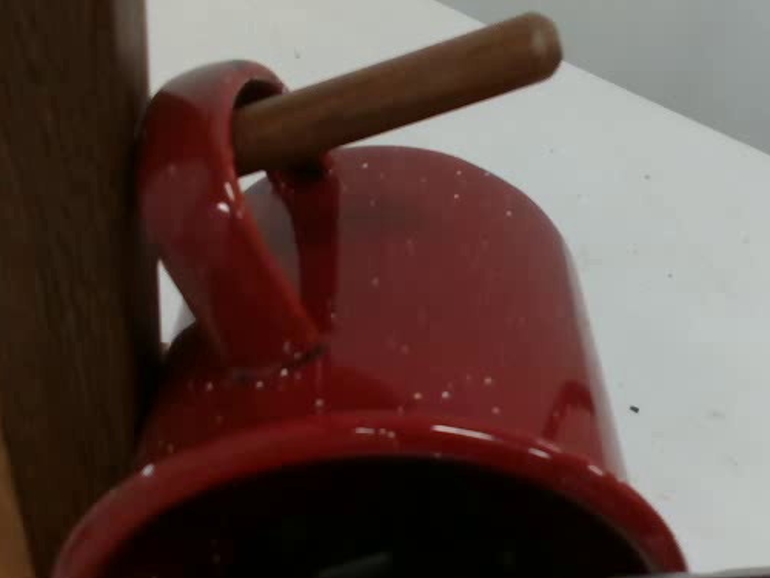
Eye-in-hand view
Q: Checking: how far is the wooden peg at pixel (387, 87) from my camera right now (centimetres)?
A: Maybe 12.9 cm.
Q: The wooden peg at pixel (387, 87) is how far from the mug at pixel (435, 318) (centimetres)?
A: My estimate is 3.6 cm.
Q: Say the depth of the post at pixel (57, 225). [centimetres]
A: 13.0 cm from the camera.
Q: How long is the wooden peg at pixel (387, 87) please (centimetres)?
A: close to 4.8 cm
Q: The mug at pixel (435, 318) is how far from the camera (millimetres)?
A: Depth: 143 mm.
